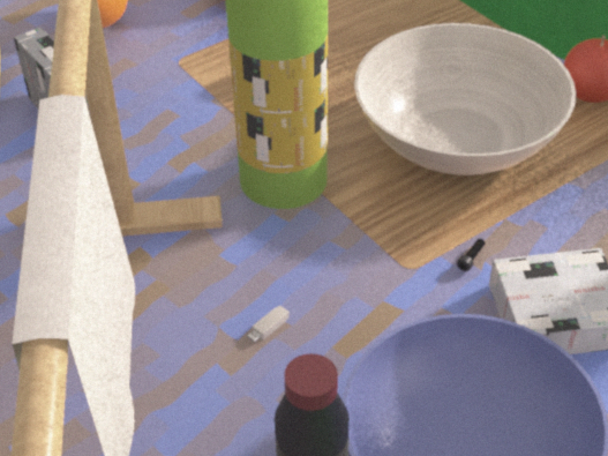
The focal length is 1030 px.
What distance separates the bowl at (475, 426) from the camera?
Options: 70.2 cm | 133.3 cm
70.2 cm

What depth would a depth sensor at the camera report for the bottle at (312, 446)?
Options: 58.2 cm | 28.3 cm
58.2 cm

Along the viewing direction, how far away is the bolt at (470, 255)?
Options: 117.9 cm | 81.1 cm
81.1 cm

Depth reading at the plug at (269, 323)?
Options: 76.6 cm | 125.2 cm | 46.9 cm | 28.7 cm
76.6 cm

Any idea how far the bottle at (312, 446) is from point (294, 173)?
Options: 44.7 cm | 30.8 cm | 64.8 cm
30.8 cm

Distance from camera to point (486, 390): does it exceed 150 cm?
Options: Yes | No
No

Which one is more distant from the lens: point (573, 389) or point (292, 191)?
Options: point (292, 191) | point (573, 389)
point (292, 191)

